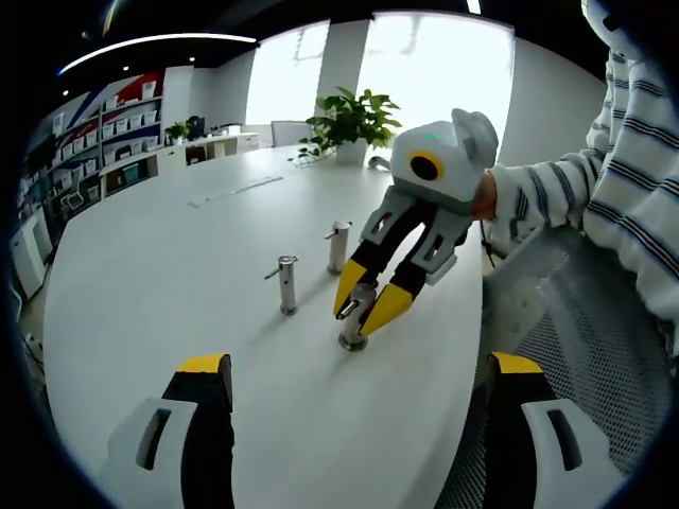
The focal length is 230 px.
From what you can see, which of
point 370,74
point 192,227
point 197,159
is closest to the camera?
point 192,227

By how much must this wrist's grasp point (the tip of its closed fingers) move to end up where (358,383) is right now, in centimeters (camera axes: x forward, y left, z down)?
(5.2, 0.1, 4.4)

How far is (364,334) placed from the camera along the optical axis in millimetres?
165

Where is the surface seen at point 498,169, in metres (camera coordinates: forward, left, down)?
(0.189, -0.151, -0.096)

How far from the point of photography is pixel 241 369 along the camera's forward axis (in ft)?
0.516

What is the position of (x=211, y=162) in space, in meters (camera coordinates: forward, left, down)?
(0.805, 0.650, -0.442)

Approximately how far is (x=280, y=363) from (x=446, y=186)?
19.5cm

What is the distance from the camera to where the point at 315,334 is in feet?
0.670

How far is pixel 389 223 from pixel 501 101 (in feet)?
8.440

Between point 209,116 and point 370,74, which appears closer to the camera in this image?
point 370,74

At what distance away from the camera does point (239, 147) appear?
2.563 meters

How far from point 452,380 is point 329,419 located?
117 mm

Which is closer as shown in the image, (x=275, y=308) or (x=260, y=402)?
(x=260, y=402)

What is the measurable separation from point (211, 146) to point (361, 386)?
411.6 cm

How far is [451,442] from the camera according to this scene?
12.4 centimetres

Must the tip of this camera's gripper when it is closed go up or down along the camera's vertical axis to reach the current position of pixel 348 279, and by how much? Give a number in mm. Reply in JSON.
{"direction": "up", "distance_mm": 43}

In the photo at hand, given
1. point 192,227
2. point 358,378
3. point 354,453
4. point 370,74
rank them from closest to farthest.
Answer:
point 354,453, point 358,378, point 192,227, point 370,74

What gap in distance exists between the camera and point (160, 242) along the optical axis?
0.279 meters

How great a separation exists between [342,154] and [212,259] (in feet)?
2.582

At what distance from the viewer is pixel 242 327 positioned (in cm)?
19.4

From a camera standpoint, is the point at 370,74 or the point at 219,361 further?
the point at 370,74

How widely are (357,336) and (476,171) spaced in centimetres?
16.7

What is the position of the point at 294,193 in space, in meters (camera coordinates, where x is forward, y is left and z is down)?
(0.517, 0.146, -0.161)

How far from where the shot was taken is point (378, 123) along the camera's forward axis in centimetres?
81.6

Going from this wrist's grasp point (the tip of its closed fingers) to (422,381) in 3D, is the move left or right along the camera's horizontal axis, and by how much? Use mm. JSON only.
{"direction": "right", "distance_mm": 57}

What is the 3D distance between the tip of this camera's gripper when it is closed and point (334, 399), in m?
0.066

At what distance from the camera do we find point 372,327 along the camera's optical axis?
164 millimetres
